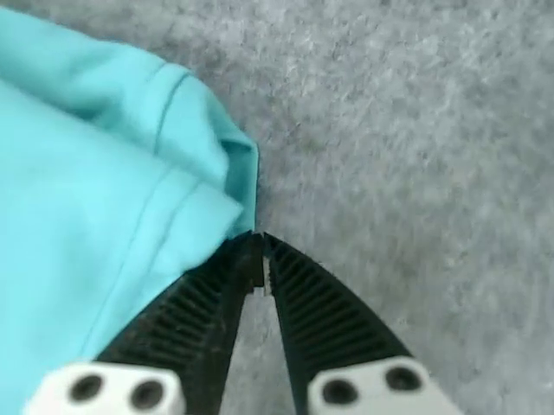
How far away does the spot at pixel (398,38) sit from the point where this was shot?
Judging by eye, the spot at pixel (398,38) is 12.1 centimeters from the camera.
Which of these is closer to the viewer: the spot at pixel (285,159) or the spot at pixel (142,105)?
Between the spot at pixel (285,159) and the spot at pixel (142,105), the one that comes first in depth is the spot at pixel (142,105).
Of the spot at pixel (459,369) and the spot at pixel (90,383), is the latter farther from the camera? True or false?
false
Determine whether the spot at pixel (341,138) is located at a distance greater than 25 centimeters from the camera. True or false?
false
Please tell me the depth of the spot at pixel (163,298) as seen from the camera.
In camera coordinates, the spot at pixel (163,298) has a depth of 9.9 centimeters.
